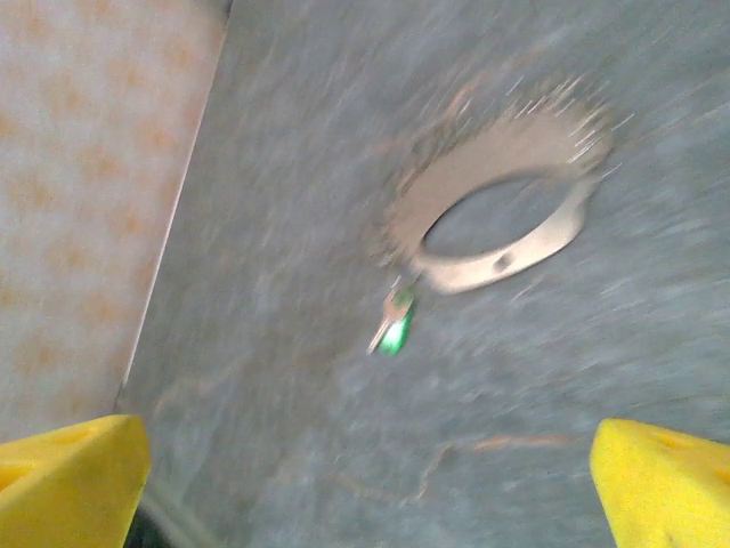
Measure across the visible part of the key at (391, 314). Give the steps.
Real size ≈ 5.4 cm
Edges: (374, 349), (405, 288)
Size in pixels = √((405 - 374)² + (349 - 288)²) = 68 px
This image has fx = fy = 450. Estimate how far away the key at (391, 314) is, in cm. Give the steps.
Depth = focal length × real size / size in pixels = 450 × 5.4 / 68 = 35.7 cm
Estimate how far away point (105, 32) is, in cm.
64.2
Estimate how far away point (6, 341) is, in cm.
59.6
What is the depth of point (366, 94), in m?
0.433
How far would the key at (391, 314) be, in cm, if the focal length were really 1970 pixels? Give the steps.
Depth = focal length × real size / size in pixels = 1970 × 5.4 / 68 = 156.4 cm
